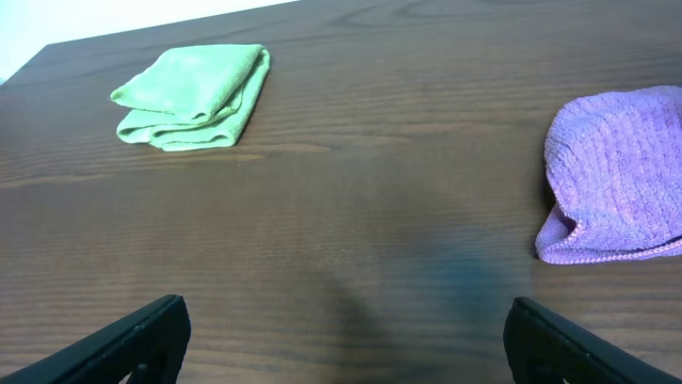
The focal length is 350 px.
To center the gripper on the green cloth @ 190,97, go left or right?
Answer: It's left for the green cloth @ 190,97.
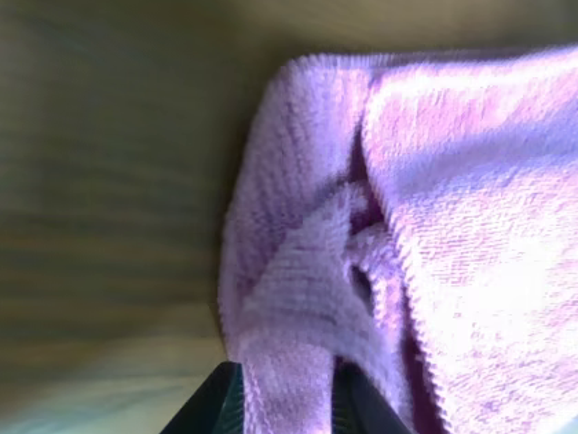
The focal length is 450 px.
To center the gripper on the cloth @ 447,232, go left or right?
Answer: It's right for the cloth @ 447,232.
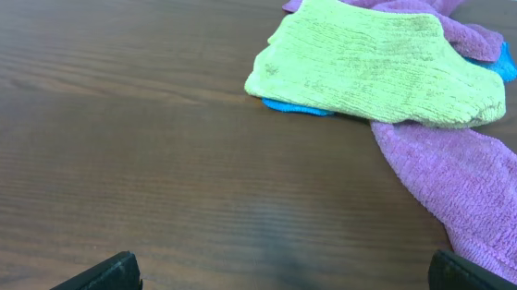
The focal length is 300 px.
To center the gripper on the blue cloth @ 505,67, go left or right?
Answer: It's right for the blue cloth @ 505,67.
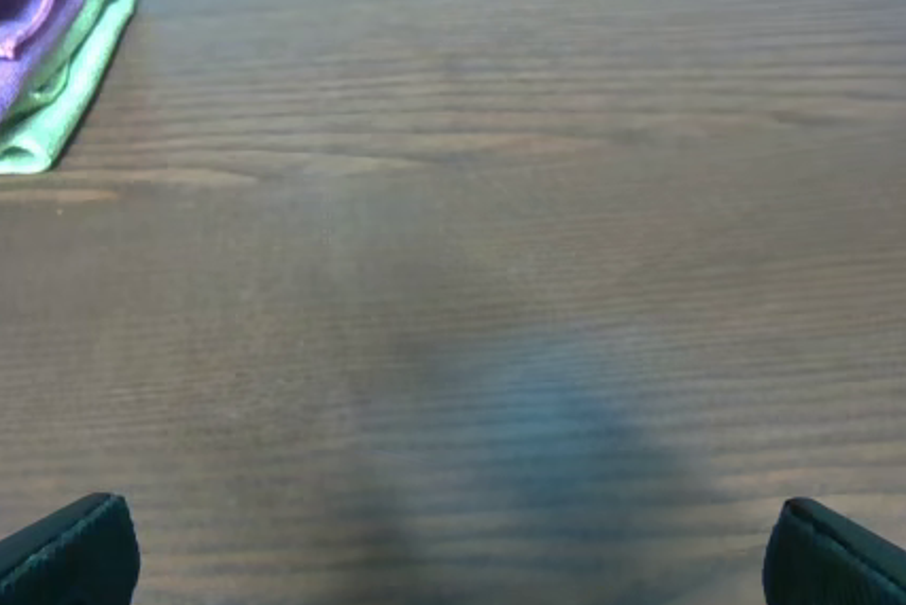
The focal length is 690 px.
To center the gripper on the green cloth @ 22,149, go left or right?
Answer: It's left for the green cloth @ 22,149.
